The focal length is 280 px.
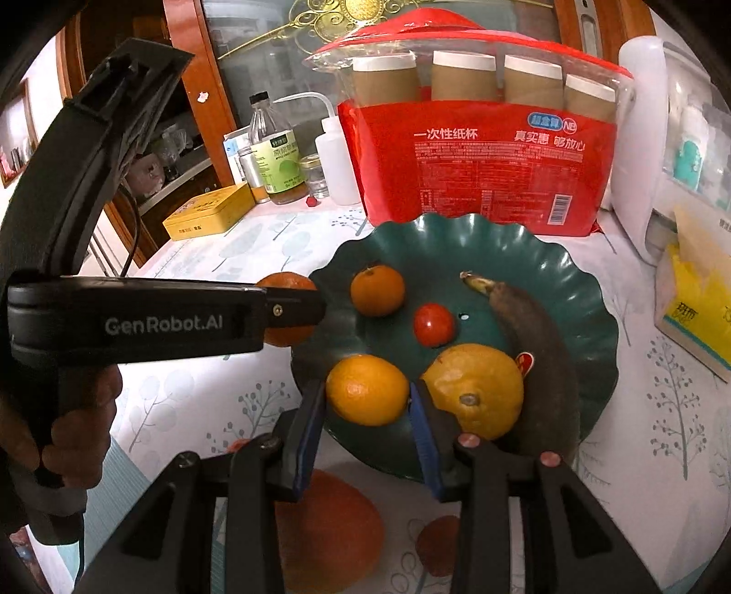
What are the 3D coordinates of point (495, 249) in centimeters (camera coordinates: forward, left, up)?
(24.2, -12.3, 6.2)

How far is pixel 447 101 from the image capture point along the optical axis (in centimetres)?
16.9

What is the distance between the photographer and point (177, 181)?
3.432 feet

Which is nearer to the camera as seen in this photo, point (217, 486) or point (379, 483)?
point (217, 486)

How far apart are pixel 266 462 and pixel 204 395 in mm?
170

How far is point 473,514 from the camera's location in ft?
0.158

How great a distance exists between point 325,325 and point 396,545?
0.158 meters

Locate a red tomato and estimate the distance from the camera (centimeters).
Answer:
(434, 324), 17.3 centimeters

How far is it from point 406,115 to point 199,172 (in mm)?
1476

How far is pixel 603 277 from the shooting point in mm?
206

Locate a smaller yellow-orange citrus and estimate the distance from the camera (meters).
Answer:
[368,390], 0.108 meters

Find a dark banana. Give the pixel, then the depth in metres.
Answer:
(534,347), 0.139 metres

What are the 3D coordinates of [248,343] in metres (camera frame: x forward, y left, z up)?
(0.077, 0.035, -0.009)

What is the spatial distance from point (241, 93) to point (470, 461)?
0.642 metres

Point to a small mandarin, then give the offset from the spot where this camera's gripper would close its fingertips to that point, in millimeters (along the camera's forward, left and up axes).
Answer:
(378, 291), offset (70, -7, 53)

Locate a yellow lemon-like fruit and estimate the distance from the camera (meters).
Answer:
[478, 389], 0.115 meters

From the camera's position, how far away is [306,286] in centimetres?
15.7

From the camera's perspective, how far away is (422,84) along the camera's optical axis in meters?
0.181

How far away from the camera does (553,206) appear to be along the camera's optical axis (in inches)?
9.01

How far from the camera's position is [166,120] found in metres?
1.086

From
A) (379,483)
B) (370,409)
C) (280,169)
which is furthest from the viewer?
(280,169)

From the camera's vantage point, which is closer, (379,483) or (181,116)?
(379,483)
